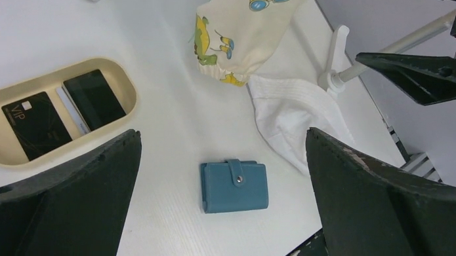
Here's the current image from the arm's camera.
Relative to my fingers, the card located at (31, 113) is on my left.
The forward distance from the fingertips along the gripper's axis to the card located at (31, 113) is 144 mm.
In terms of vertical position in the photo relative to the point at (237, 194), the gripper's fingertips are further up.
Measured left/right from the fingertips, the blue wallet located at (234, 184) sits 15 mm to the right.
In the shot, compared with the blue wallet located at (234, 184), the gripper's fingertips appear higher.
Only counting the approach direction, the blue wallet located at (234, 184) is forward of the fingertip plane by 96 mm.
